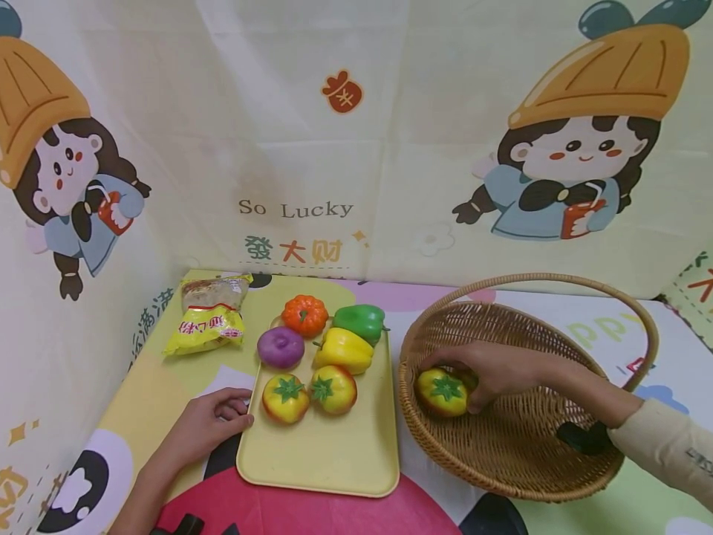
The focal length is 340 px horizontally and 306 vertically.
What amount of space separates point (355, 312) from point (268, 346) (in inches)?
6.30

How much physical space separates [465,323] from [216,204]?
499mm

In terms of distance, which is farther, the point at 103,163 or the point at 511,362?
the point at 103,163

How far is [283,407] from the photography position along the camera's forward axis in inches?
18.45

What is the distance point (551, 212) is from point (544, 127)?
0.161 m

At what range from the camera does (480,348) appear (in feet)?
1.518

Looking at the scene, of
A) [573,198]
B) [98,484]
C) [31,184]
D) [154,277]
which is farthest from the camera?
[154,277]

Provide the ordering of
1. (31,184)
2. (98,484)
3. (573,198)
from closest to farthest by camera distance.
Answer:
(31,184), (98,484), (573,198)

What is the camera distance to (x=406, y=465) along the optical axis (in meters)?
0.486

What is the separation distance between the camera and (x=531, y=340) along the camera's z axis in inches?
22.59

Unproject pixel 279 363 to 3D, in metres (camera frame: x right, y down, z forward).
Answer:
(-0.124, 0.171, 0.539)

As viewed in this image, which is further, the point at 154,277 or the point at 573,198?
the point at 154,277

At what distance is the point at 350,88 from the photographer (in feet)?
1.631

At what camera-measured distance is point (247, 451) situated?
46.6 cm

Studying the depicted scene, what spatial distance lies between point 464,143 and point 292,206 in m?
0.299

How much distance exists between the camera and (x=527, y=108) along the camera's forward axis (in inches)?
20.26

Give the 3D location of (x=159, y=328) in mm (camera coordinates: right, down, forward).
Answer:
(-370, 129, 601)

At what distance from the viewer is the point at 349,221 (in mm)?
658

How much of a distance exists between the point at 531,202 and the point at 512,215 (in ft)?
0.114

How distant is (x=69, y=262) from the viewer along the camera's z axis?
1.414ft

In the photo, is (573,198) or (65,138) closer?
(65,138)

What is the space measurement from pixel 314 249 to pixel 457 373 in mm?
352

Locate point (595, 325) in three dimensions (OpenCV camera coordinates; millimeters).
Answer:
(438, 121, 704)
